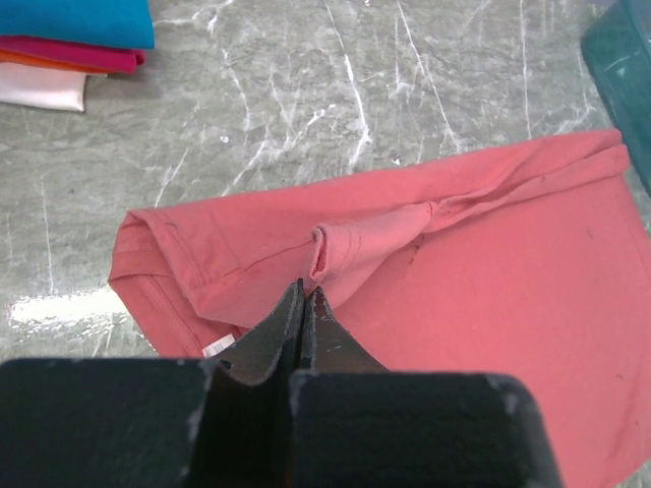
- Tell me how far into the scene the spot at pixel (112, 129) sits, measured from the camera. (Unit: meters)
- The camera is 0.320 metres from the spot at pixel (112, 129).
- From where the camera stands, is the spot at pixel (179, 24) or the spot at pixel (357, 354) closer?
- The spot at pixel (357, 354) is the nearer one.
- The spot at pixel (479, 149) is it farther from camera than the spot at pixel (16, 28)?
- Yep
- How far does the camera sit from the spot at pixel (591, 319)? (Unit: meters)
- Approximately 0.472 metres.
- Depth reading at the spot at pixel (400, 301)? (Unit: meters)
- The depth is 0.379 metres.
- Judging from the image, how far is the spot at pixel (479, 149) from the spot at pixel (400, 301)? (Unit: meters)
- Best guess: 0.219 metres.
